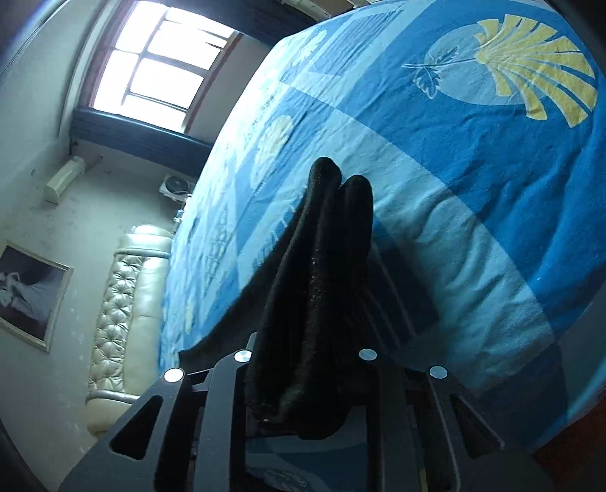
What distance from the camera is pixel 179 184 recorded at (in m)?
2.543

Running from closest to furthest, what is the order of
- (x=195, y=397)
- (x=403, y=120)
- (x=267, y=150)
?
1. (x=195, y=397)
2. (x=403, y=120)
3. (x=267, y=150)

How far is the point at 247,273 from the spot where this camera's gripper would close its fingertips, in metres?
0.140

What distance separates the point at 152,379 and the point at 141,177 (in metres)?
2.694

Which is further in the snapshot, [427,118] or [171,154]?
[171,154]

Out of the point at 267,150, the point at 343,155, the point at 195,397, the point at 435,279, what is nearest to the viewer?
the point at 195,397

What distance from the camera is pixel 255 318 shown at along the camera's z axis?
184 millimetres

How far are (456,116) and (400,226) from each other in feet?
0.240

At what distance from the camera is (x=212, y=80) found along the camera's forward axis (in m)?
2.047

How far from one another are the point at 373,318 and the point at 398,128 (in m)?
0.117

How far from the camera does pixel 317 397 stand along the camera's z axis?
0.220 ft

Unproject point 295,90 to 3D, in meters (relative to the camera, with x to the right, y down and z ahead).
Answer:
(-0.017, -0.260, 0.301)

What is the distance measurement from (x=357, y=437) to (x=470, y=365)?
0.242 feet

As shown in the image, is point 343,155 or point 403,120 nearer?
point 403,120

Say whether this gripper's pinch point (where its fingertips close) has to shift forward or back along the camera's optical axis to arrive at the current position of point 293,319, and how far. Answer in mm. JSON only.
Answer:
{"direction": "back", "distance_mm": 43}

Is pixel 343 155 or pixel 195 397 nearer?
pixel 195 397

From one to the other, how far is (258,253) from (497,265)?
0.212m

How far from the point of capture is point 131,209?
2.125m

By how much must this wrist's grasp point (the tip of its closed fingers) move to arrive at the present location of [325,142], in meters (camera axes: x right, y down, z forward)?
(0.016, -0.137, 0.060)

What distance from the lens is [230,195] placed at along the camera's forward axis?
43.1cm

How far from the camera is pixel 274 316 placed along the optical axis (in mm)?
85

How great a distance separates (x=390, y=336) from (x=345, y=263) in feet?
0.144

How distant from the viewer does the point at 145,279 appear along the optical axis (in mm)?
1518

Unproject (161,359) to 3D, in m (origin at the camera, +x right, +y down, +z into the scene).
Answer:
(-0.910, 0.655, 1.127)

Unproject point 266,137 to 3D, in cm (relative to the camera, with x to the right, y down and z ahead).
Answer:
(-6.7, -19.2, 34.4)

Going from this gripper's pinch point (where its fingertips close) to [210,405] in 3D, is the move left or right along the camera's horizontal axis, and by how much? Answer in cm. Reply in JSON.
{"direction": "left", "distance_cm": 2.9}

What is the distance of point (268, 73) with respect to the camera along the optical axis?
644mm
